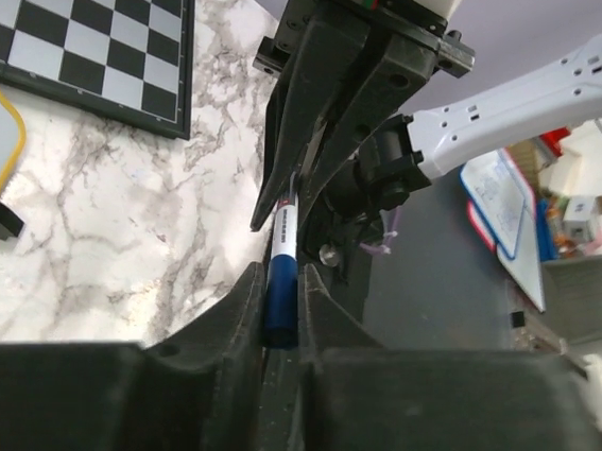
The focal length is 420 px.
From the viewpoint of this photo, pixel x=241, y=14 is 574 mm away.
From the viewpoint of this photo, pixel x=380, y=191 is 458 mm away.
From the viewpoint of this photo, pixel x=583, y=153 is 2608 mm away.
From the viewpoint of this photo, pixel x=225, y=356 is 72 mm away.
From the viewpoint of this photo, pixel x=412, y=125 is 443 mm away.
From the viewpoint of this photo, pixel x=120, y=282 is 346 mm away.
